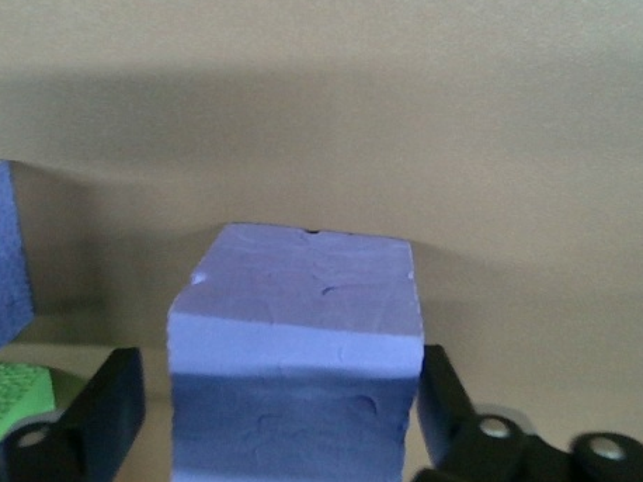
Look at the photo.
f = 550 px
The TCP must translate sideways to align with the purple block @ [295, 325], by 6 mm to the right.
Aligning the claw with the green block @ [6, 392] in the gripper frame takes 98 mm to the left and 24 mm down.
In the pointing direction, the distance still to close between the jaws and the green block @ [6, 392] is 24 mm.
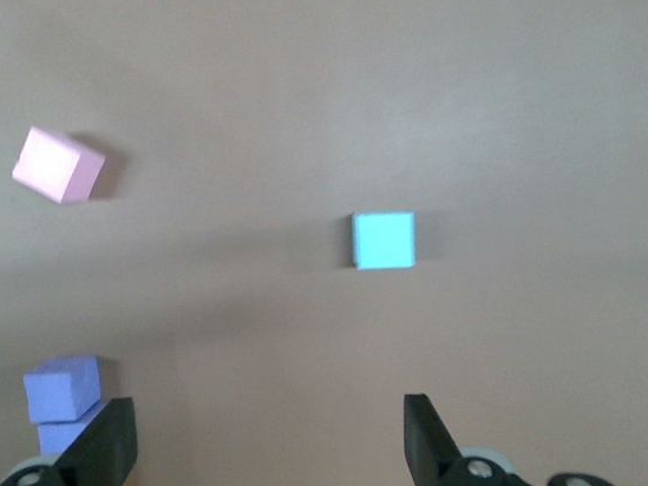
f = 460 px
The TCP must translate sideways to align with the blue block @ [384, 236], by 104 mm to the right.
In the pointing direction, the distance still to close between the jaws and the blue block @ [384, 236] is 335 mm.
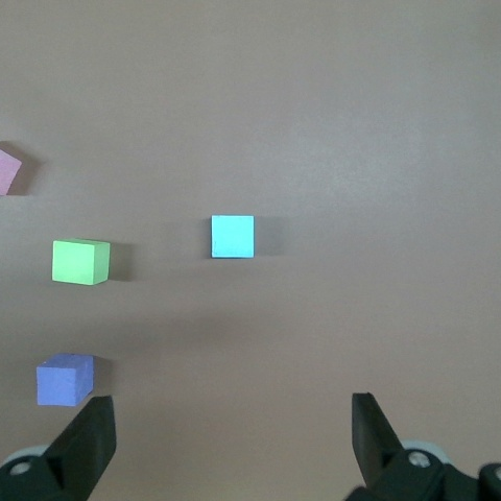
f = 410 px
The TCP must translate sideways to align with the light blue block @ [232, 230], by 26 mm to the left.
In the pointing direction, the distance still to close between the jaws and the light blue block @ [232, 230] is 410 mm.
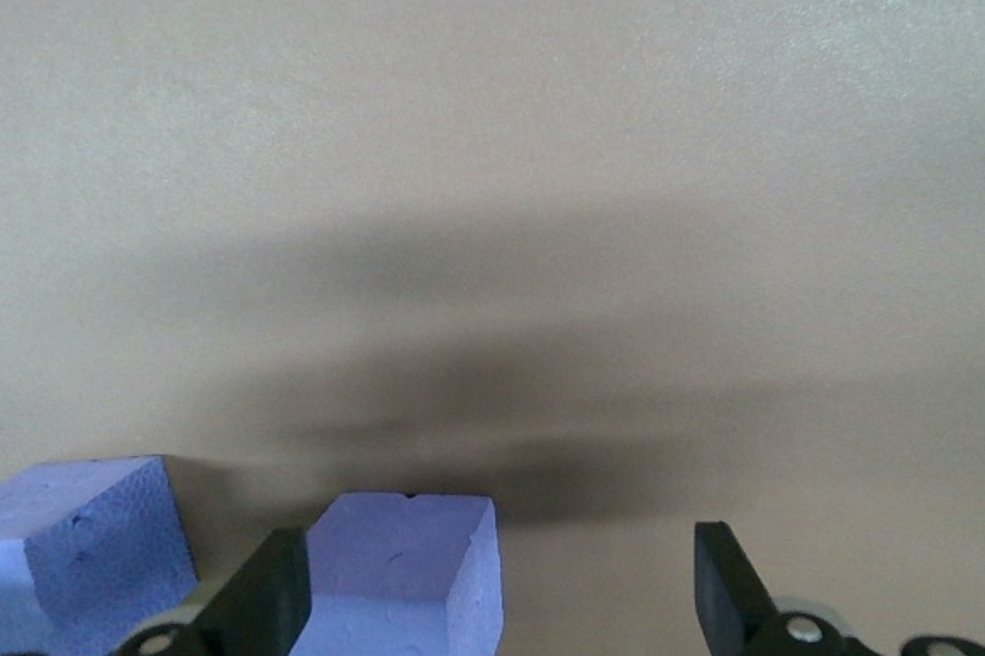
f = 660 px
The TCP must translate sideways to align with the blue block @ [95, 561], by 147 mm to the left.
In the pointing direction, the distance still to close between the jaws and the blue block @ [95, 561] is 62 mm.
